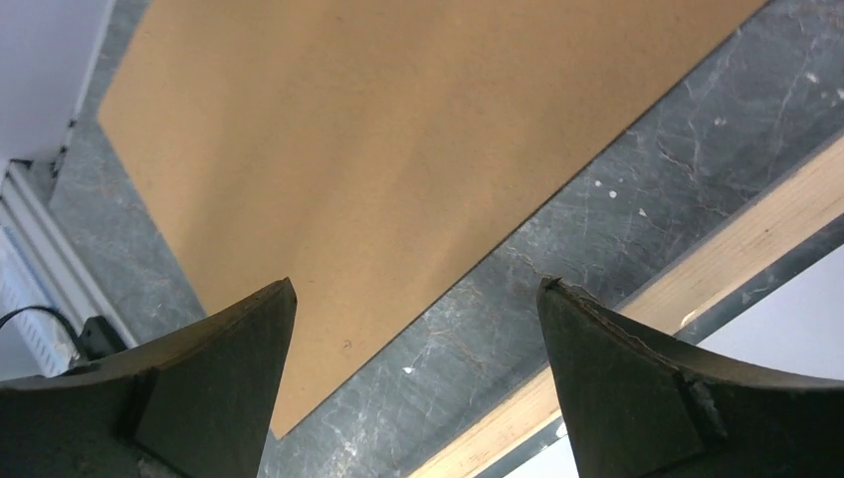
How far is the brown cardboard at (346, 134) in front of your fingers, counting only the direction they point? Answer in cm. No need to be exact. Around 12 centimetres forward.
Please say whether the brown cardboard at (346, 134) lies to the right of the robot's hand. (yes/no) No.
